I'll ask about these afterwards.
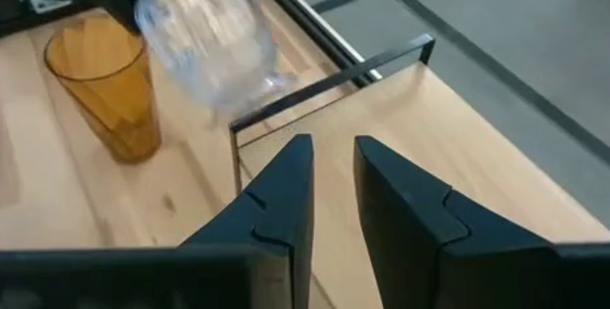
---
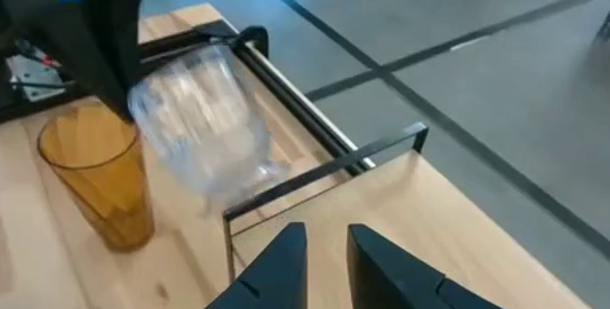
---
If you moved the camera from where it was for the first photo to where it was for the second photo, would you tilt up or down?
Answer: Up.
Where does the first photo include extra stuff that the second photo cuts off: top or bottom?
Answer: Bottom.
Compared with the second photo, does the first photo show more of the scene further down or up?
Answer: Down.
